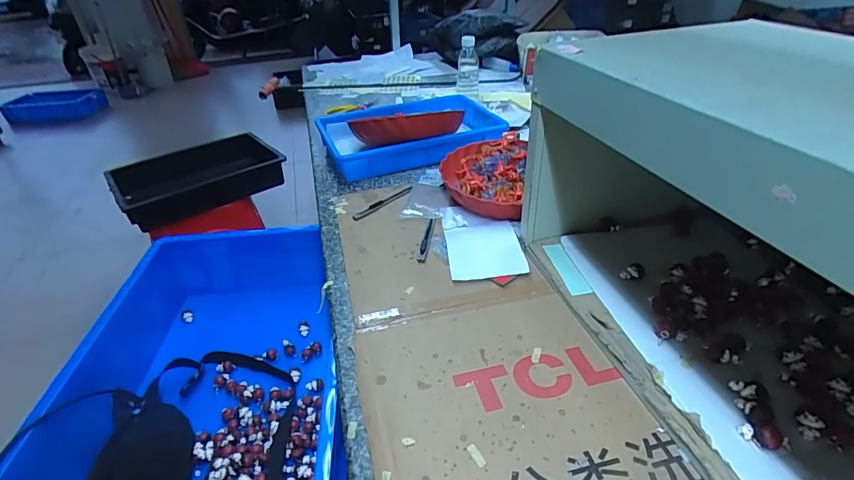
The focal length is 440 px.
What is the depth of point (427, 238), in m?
0.655
